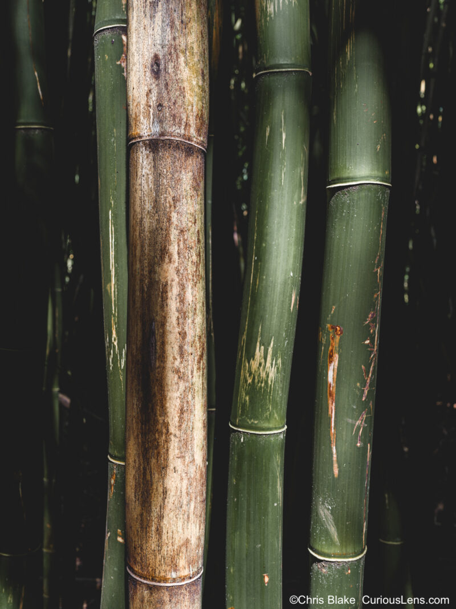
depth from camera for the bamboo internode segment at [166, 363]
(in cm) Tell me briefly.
59.5 centimeters or so.
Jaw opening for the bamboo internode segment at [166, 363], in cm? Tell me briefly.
roughly 6.0 centimeters
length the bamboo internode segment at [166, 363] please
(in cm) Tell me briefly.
Estimated 36.2 centimeters.
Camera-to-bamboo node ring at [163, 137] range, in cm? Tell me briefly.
About 58.8 centimeters from the camera.
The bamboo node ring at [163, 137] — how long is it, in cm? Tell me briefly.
Probably 6.2 centimeters.
